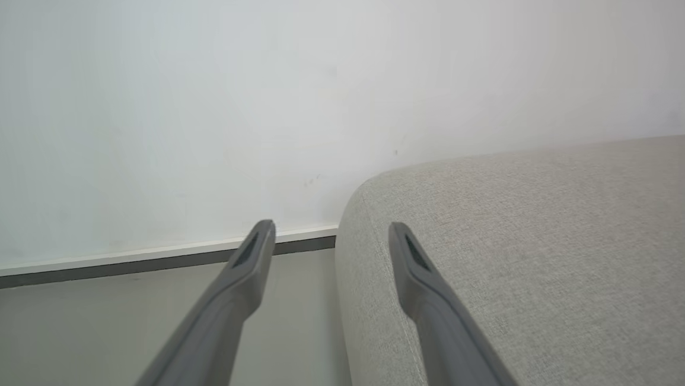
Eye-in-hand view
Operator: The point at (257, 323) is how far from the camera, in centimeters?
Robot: Approximately 58 cm.
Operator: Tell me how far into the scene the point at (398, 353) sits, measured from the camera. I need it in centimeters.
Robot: I'd say 21 cm.
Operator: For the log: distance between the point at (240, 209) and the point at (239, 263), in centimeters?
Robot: 62 cm or so.
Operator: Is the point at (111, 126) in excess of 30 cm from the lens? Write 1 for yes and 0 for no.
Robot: 1
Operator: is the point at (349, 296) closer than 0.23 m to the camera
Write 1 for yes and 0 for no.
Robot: 0
